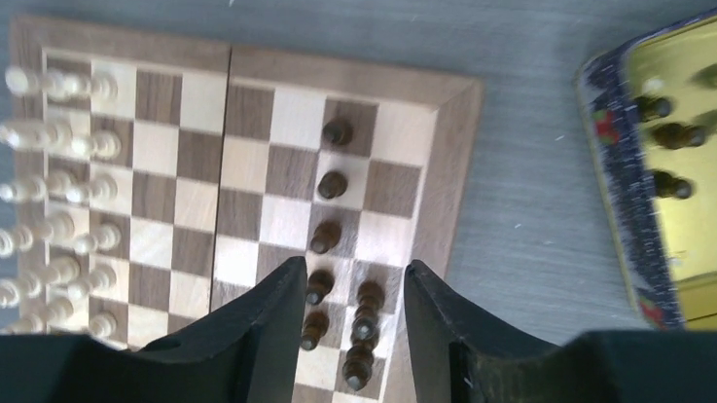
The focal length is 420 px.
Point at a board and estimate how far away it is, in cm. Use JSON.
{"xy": [218, 210], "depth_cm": 26.0}
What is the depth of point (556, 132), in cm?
24.9
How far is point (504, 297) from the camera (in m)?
0.274
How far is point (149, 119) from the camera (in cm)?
25.3
